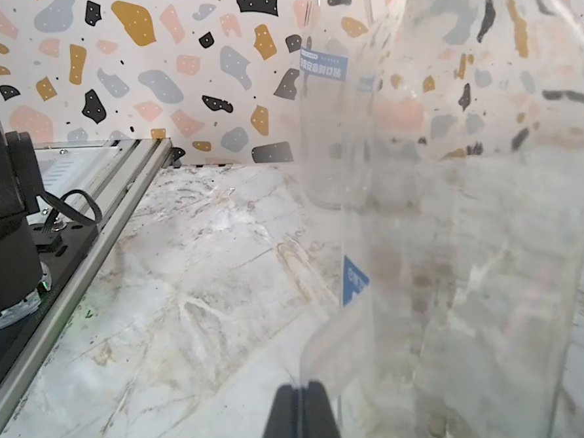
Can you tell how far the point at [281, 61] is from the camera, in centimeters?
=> I'd say 56.2 centimeters.
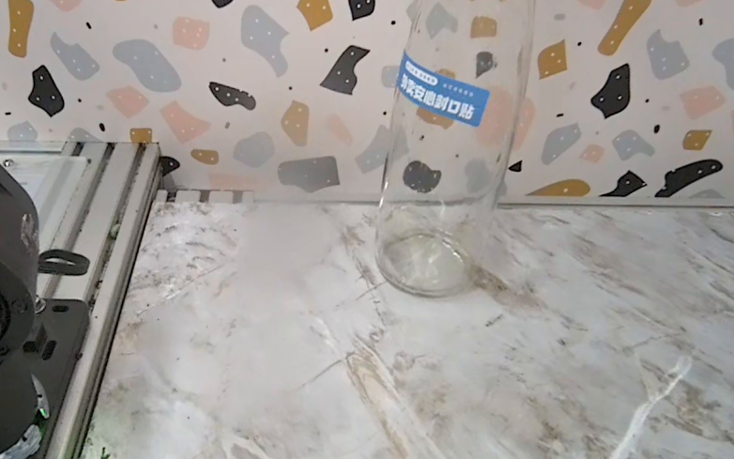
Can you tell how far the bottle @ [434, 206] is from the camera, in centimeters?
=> I'd say 40.3 centimeters.
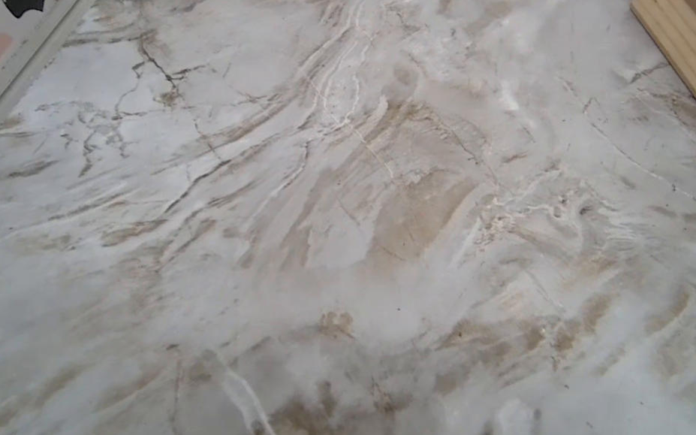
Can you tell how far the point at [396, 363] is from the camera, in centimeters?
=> I'd say 18.1 centimeters.
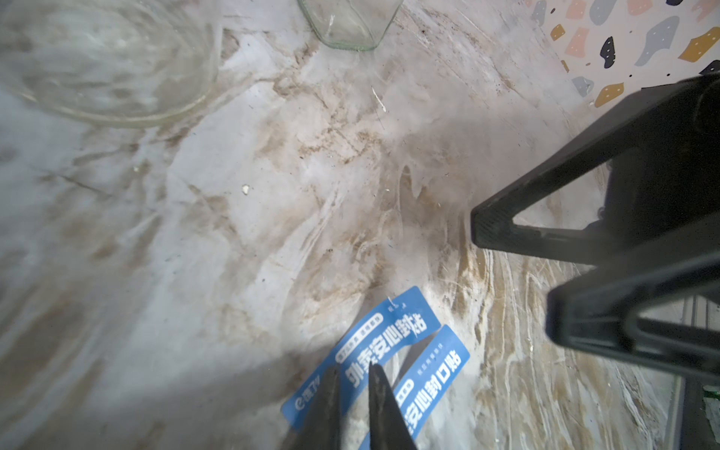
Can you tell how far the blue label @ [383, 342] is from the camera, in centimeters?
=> I'd say 10.8 centimeters.
